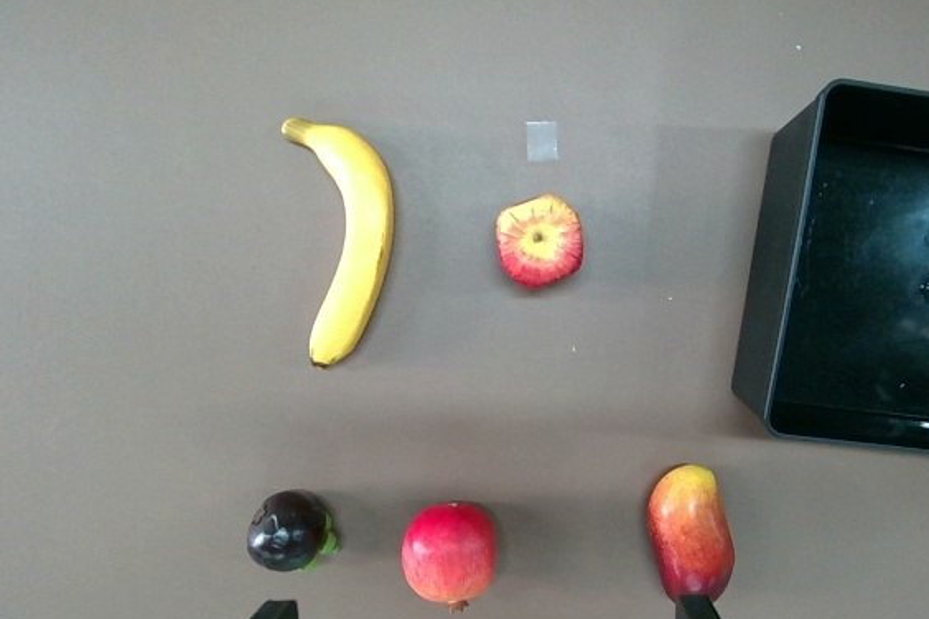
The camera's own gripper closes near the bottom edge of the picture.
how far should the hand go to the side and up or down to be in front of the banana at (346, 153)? 128 millimeters left, 195 millimeters up
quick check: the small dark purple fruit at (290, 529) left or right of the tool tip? left
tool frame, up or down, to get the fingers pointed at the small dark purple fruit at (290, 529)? down
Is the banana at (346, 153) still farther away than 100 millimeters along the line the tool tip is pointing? yes
